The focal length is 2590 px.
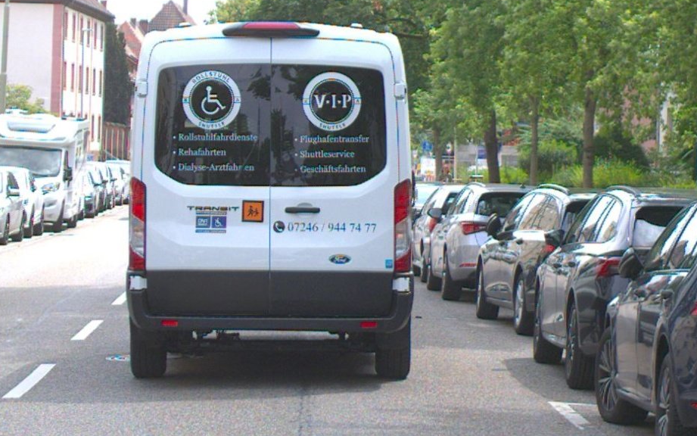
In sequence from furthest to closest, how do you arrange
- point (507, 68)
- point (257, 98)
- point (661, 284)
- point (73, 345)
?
point (507, 68)
point (73, 345)
point (257, 98)
point (661, 284)

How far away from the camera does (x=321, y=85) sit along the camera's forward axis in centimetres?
1718

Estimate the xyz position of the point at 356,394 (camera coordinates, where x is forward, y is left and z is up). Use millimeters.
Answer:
(17335, -56, -1171)

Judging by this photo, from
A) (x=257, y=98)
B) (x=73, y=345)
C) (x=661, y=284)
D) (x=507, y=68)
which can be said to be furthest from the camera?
(x=507, y=68)

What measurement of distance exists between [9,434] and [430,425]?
2517 millimetres

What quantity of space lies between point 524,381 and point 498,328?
21.1 ft

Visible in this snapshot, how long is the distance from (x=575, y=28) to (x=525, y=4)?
430 cm

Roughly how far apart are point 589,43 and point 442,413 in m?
39.2

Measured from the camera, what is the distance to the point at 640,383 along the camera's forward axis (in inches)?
616

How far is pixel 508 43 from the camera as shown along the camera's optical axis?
5885 cm

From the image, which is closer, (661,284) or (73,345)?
(661,284)

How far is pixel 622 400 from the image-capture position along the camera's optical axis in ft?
52.6

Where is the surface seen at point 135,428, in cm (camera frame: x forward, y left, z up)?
(1523, 125, -123)

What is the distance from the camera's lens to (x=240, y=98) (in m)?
17.1

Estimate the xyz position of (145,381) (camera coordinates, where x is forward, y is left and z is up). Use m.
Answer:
(18.49, 1.45, -1.16)

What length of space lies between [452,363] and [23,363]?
11.0 ft

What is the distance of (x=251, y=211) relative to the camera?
17.2 m

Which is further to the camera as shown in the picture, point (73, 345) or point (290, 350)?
point (73, 345)

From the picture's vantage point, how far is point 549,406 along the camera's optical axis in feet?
55.8

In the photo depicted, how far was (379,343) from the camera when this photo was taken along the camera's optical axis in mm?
17974

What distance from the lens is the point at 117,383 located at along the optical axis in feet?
60.1

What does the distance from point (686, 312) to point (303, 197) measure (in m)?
4.17
